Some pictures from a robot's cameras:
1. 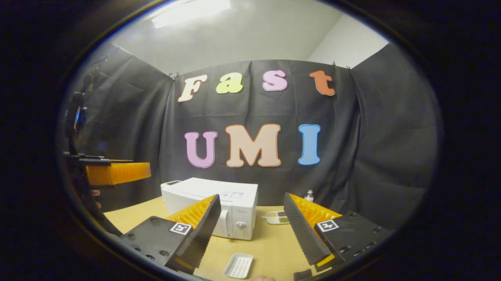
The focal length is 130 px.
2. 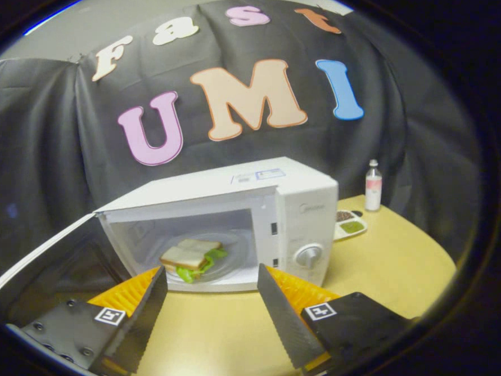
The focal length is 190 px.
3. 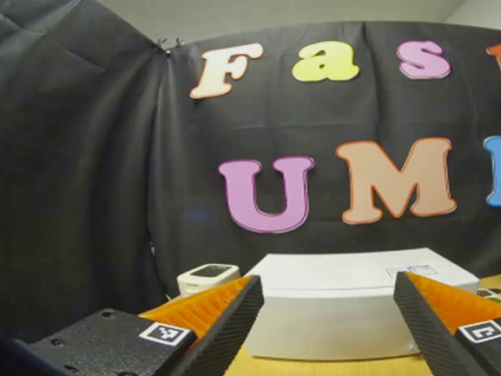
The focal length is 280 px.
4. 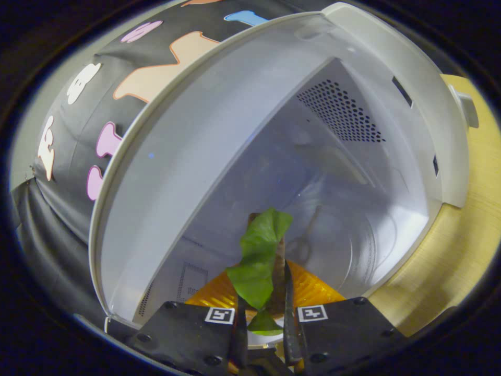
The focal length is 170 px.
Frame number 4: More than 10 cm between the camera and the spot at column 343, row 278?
Yes
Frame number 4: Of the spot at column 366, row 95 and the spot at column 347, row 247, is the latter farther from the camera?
Yes
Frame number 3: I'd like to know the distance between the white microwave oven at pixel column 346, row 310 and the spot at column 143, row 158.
Approximately 85.6 cm
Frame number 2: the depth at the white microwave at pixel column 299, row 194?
Approximately 22.6 cm
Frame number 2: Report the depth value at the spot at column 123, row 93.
Approximately 52.1 cm
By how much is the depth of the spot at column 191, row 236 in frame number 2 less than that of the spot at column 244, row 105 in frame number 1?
36.8 cm
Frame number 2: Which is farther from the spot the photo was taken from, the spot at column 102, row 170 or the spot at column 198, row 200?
The spot at column 102, row 170
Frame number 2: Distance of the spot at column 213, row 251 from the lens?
Approximately 36.4 cm
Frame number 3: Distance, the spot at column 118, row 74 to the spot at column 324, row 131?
Approximately 75.7 cm
